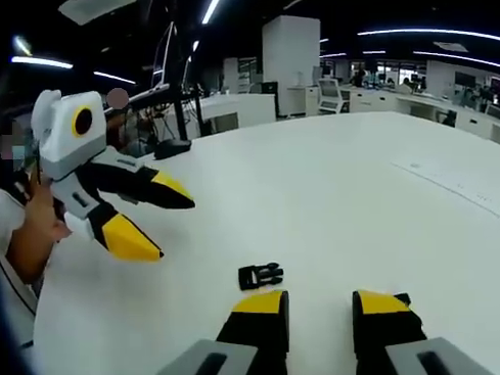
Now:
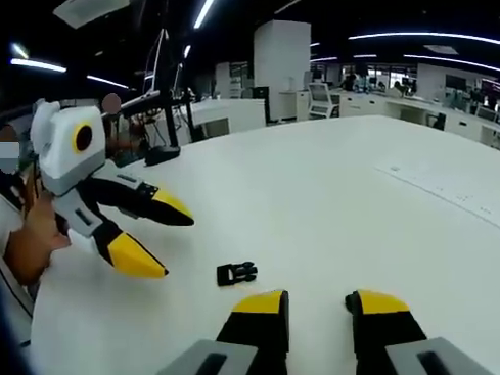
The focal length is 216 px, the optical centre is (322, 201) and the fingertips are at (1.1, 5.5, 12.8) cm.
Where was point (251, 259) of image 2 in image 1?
[274, 259]
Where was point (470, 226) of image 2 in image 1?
[492, 226]
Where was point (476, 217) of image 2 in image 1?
[497, 217]
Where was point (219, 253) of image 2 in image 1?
[225, 246]
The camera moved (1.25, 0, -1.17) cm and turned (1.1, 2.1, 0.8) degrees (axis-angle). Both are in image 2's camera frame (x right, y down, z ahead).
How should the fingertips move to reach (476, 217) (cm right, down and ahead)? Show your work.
Same point in image 1: (497, 217)
Lens distortion: too large to triangulate
Estimated depth ≈ 22.2 cm
Right of the camera ≈ 19.6 cm
Down from the camera ≈ 2.0 cm
Offset = (right, down, depth) - fingertips = (19.6, 2.0, 22.2) - (1.1, 5.5, 12.8) = (18.5, -3.5, 9.4) cm
Between the fingers? no
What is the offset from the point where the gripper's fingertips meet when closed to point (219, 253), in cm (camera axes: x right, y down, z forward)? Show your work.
Same point in image 1: (225, 246)
Lens distortion: too large to triangulate
Estimated depth ≈ 17.4 cm
Right of the camera ≈ -9.3 cm
Down from the camera ≈ 4.7 cm
Offset = (right, down, depth) - fingertips = (-9.3, 4.7, 17.4) - (1.1, 5.5, 12.8) = (-10.4, -0.8, 4.6) cm
Between the fingers? no
